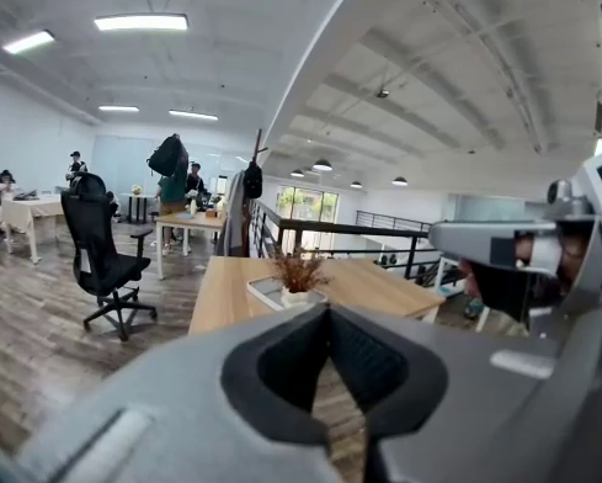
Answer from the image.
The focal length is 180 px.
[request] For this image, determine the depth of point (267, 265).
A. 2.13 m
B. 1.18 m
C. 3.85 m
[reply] B. 1.18 m
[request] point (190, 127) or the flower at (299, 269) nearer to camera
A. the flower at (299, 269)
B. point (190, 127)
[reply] A. the flower at (299, 269)
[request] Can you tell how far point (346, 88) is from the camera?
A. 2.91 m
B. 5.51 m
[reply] A. 2.91 m
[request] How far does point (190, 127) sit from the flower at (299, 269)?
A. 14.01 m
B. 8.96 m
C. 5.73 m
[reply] C. 5.73 m
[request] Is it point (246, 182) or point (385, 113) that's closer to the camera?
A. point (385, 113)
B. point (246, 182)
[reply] B. point (246, 182)
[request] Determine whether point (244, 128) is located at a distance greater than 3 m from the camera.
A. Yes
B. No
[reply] A. Yes
